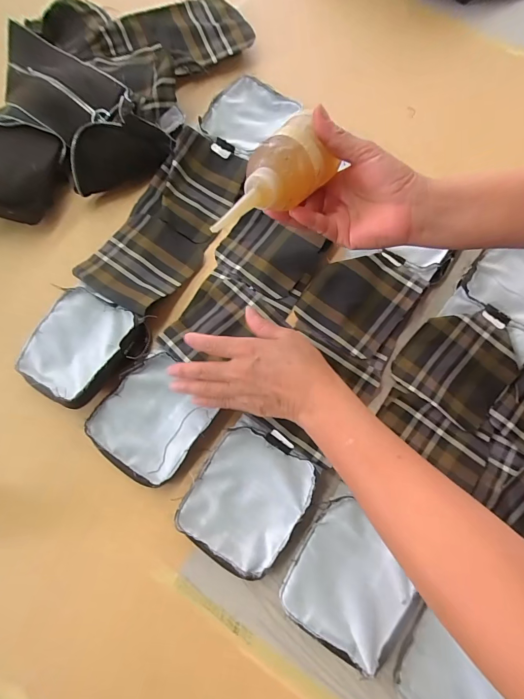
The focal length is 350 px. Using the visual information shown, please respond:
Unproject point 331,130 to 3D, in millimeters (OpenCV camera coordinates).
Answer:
(60, -188, 304)

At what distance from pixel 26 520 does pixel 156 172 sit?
1.485 ft

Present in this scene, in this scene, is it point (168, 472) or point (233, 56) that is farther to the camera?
point (233, 56)

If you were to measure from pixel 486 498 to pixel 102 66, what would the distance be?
73.1cm

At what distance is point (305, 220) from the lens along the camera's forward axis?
0.321 metres

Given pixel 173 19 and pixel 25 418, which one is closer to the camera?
pixel 25 418

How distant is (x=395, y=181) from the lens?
30.3cm

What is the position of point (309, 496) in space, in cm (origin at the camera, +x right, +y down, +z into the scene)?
(5.0, 15.4, 37.1)

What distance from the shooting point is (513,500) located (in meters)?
0.385

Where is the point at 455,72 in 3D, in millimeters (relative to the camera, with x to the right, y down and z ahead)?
(367, -525, 670)

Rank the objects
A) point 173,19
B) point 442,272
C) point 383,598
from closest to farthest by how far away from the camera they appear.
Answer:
point 383,598 → point 442,272 → point 173,19

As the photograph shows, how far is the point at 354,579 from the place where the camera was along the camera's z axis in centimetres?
35.8

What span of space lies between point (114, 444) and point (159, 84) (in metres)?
0.460

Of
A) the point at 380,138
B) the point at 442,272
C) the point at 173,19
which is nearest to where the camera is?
the point at 442,272

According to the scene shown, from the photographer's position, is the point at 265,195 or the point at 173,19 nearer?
the point at 265,195

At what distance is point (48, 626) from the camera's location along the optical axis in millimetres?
359

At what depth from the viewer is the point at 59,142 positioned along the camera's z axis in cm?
45.8

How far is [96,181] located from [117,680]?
1.849ft

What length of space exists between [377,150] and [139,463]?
0.390 m

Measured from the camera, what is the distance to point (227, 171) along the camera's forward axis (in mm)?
490

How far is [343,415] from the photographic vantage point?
282 millimetres

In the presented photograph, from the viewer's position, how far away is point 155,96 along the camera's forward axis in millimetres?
467

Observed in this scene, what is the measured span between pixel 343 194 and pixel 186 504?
35.0 cm
